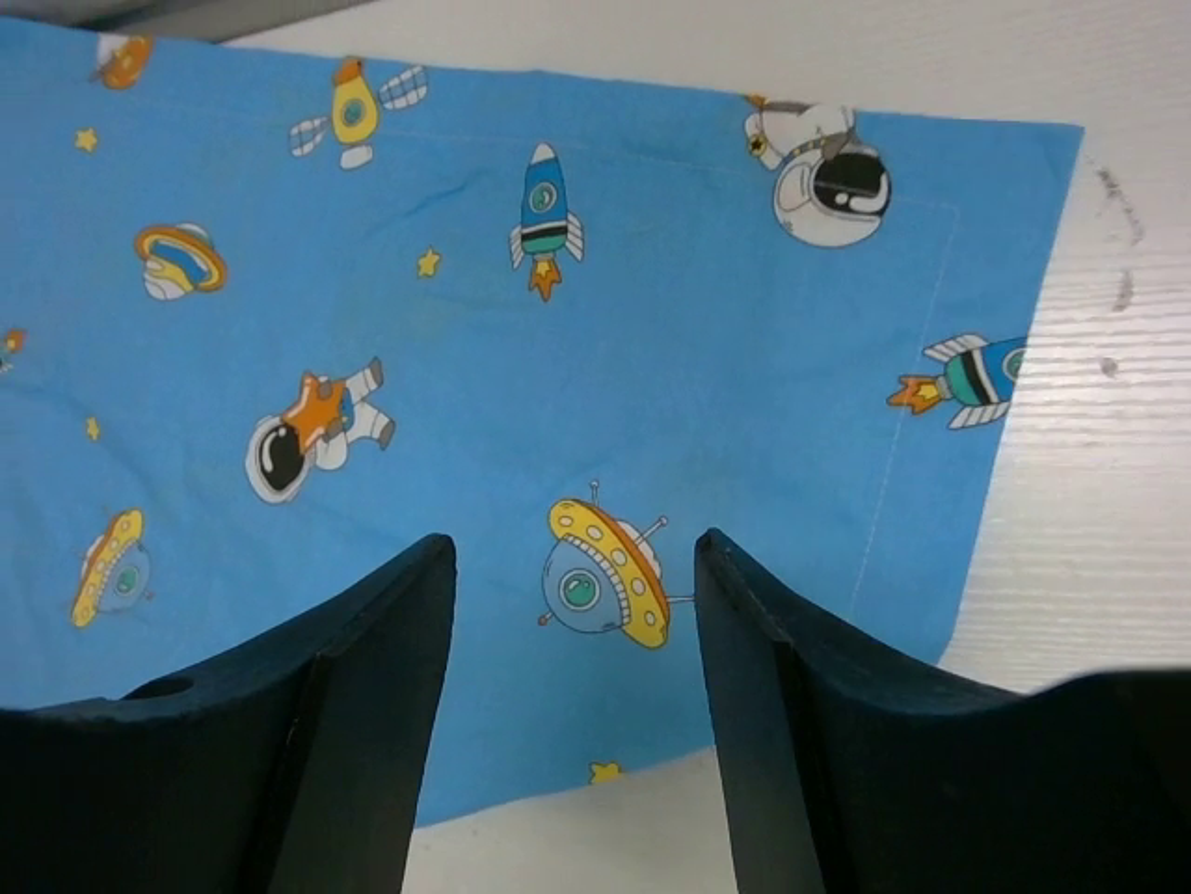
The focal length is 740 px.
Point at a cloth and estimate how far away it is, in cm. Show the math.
Position in the image: (341, 308)
Opposite edges: (471, 810), (541, 74)
Size in the image = √((541 − 471)² + (810 − 74)²) = 739 px
Physical size ≈ 26.9 cm
Distance = focal length × physical size ÷ size in the image = 740 × 26.9 ÷ 739 = 26.9 cm
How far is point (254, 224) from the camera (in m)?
0.31
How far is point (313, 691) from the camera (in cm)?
7.7
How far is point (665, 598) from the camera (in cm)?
24.1
